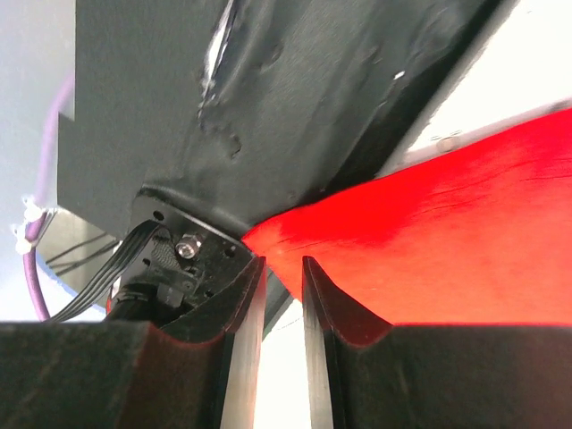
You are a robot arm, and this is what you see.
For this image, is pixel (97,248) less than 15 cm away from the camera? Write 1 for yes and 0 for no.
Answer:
0
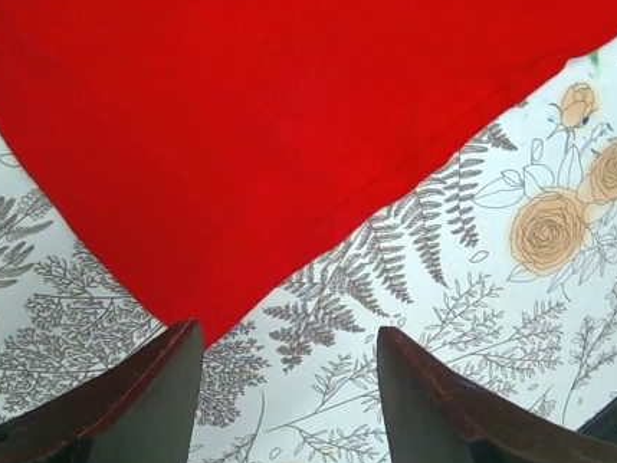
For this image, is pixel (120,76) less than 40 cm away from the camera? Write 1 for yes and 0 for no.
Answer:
1
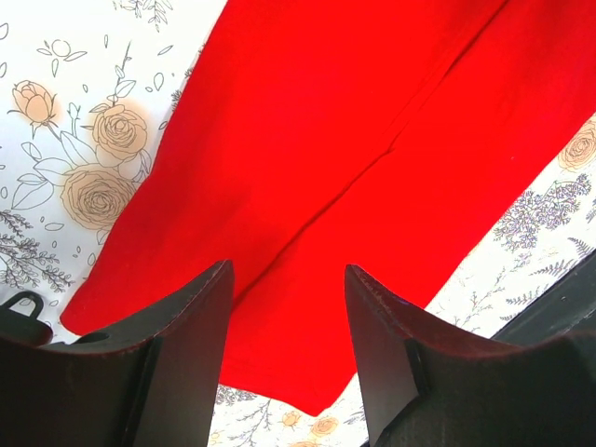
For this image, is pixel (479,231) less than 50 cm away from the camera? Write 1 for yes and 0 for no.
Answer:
1
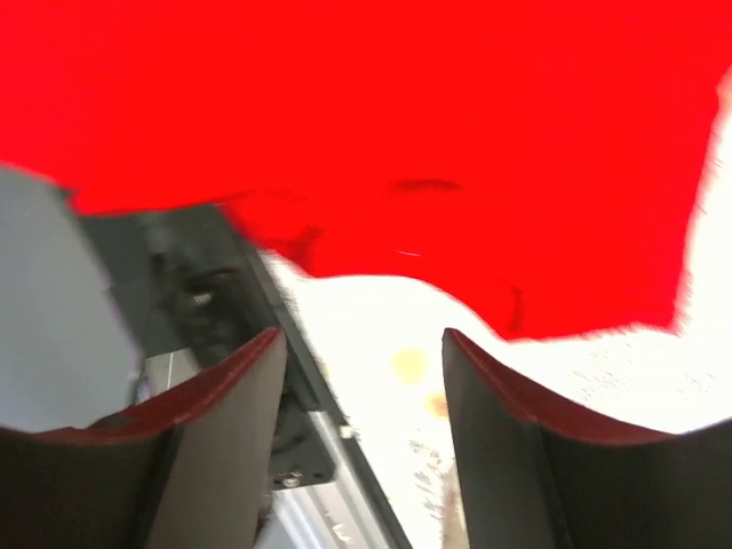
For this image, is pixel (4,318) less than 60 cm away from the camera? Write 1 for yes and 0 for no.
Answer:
1
